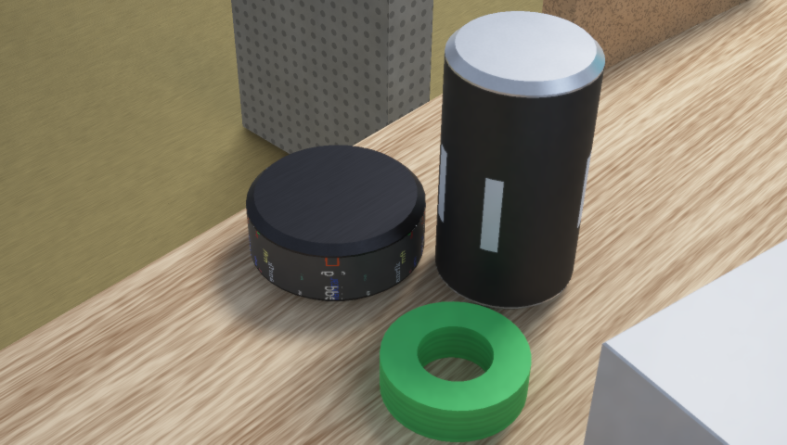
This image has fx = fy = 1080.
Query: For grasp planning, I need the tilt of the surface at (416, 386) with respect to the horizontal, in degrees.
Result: Approximately 0 degrees
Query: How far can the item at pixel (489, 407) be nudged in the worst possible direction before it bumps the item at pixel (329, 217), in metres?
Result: Approximately 0.030 m
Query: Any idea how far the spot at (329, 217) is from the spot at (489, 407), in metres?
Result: Approximately 0.121 m
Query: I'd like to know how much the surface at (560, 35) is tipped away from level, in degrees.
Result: Approximately 0 degrees
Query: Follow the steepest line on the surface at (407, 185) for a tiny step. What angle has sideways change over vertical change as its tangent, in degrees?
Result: Approximately 90 degrees
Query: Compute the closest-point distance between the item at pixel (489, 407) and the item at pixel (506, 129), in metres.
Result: Approximately 0.016 m
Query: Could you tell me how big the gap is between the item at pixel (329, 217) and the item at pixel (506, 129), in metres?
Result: Approximately 0.006 m
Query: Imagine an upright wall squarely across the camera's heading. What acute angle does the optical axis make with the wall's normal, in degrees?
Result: Approximately 39 degrees
